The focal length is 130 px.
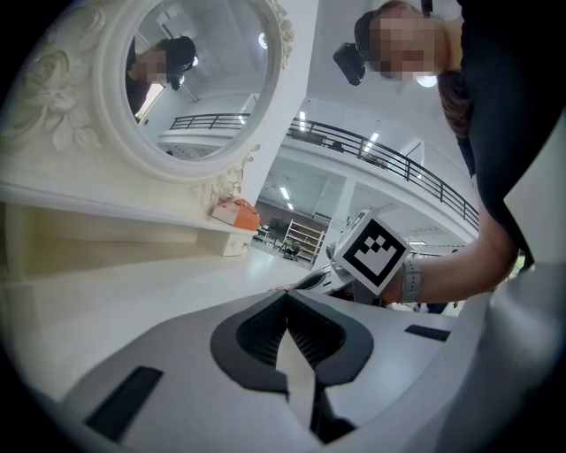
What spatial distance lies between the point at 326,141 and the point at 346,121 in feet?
4.272

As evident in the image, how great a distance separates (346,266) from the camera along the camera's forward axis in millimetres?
123

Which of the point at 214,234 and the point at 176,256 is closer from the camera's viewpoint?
the point at 176,256

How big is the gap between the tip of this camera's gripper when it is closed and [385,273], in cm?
9.3

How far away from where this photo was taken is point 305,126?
297.1 cm

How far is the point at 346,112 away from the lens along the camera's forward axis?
3.055 metres

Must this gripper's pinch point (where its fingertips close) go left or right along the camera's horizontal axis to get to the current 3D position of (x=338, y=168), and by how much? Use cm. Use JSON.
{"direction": "right", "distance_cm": 113.0}

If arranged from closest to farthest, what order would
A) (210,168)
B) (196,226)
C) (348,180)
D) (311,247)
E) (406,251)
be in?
(406,251) < (196,226) < (210,168) < (348,180) < (311,247)

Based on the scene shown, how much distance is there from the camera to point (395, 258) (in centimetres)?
10.9

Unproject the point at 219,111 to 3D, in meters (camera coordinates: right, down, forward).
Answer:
(-2.117, -3.769, 3.359)

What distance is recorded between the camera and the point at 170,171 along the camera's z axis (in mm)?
210

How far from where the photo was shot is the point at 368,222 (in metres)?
0.122

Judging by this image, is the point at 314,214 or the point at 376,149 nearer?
the point at 376,149

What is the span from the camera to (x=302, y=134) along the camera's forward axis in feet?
9.574

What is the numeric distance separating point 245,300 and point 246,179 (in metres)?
0.517

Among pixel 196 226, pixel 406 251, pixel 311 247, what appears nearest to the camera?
pixel 406 251

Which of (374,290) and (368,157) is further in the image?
(368,157)

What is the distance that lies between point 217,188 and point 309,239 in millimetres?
4355

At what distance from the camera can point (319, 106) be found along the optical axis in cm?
321.4

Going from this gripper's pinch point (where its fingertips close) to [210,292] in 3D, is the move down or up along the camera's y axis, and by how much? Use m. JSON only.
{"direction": "down", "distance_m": 0.052}

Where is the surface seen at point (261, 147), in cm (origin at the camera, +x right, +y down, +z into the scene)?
(-9.9, -34.3, 52.8)

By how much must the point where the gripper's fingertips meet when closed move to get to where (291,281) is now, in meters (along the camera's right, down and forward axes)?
(0.014, 0.110, 0.262)

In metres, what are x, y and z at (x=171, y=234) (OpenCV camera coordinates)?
(-0.277, 0.022, 0.271)

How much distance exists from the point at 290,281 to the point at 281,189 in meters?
4.384

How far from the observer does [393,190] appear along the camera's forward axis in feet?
7.736

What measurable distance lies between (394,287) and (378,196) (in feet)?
10.633

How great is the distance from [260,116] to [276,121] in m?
0.181
